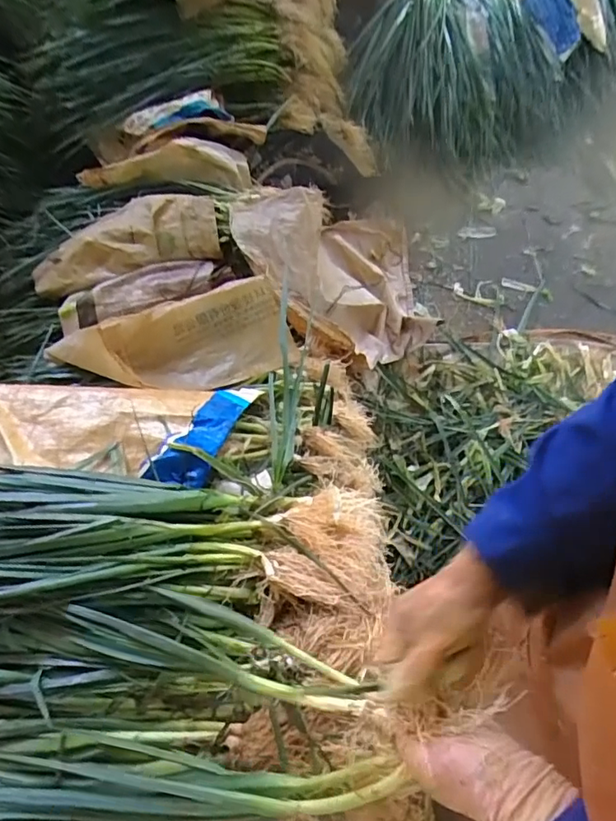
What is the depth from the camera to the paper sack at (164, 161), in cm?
131.4
